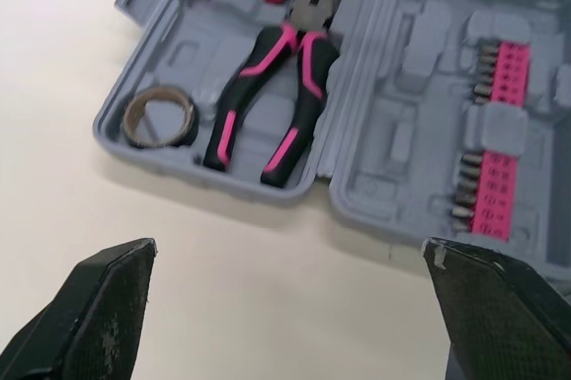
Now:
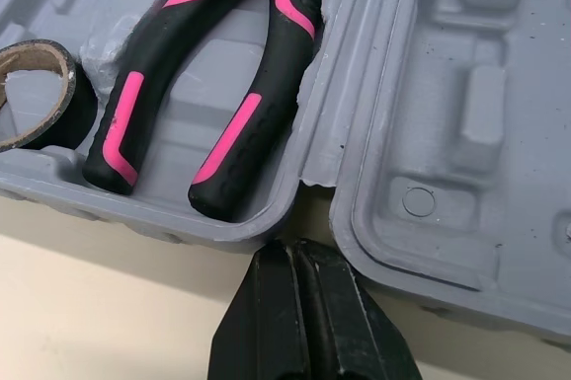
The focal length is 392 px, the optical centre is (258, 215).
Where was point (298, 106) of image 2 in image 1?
[314, 136]
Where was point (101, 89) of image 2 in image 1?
[204, 117]
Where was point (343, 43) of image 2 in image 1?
[337, 106]
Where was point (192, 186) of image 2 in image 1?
[263, 172]
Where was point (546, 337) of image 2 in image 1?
[414, 240]
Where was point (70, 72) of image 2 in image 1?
[190, 107]
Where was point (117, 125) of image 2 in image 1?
[223, 139]
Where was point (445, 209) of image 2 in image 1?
[381, 190]
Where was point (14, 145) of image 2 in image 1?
[164, 144]
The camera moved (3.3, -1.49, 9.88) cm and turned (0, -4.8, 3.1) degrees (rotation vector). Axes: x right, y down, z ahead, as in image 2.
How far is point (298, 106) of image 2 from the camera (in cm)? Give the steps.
Same point in image 1: (314, 136)
Lens distortion: small
With the camera's turn undone = (314, 136) rotated by (0, 4.8, -3.1) degrees = (344, 131)
Disparity in x = 344 - 298 = 46 px
Pixels from centre = 344 - 258 = 86 px
Depth = (focal length * move right - pixels from centre * move ahead) / disparity = (392 * 3.3 - 86 * 9.88) / 46 = (1293.6 - 849.68) / 46 = 443.92 / 46 = 9.7 cm
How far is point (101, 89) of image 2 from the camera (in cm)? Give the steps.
Same point in image 1: (204, 117)
Lens distortion: small
With the camera's turn undone = (204, 117) rotated by (0, 4.8, -3.1) degrees = (232, 120)
Disparity in x = 232 - 101 = 131 px
Pixels from centre = 232 - 258 = -26 px
Depth = (focal length * move right - pixels from centre * move ahead) / disparity = (392 * 3.3 - (-26) * 9.88) / 131 = (1293.6 - (-256.88)) / 131 = 1550.48 / 131 = 11.8 cm
